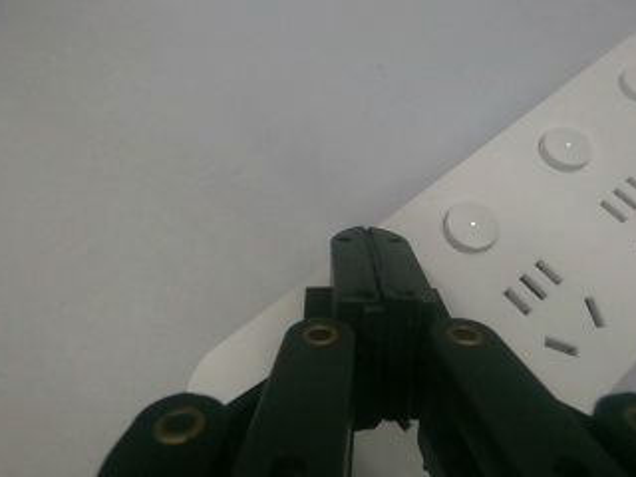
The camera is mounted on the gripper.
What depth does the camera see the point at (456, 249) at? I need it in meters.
0.120 m
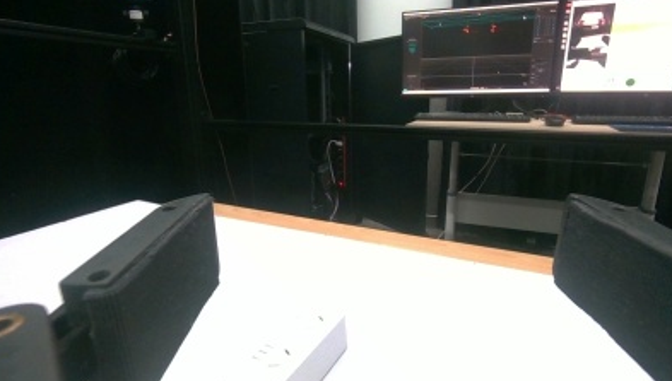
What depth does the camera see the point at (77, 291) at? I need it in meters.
0.056 m
